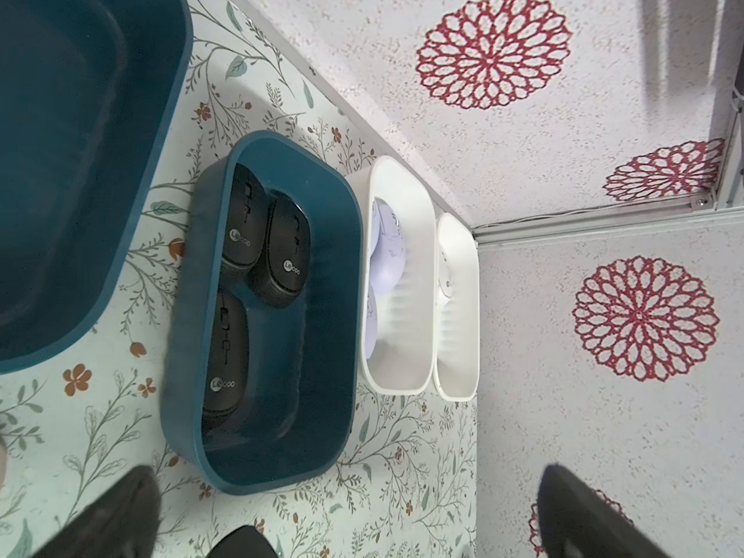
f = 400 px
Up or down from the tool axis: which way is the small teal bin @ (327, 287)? down
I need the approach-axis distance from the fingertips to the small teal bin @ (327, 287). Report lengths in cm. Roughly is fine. approx. 29 cm
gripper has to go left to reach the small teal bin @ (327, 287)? yes
